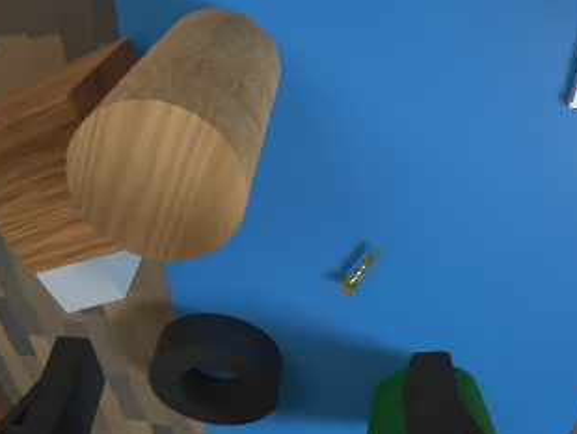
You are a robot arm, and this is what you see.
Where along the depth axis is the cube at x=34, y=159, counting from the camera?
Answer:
13.2cm.
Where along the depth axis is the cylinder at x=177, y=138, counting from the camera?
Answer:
10.0cm.
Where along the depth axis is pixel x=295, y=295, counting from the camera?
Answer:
21.7cm.
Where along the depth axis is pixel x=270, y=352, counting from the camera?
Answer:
22.8cm.
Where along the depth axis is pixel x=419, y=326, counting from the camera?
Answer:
22.3cm.
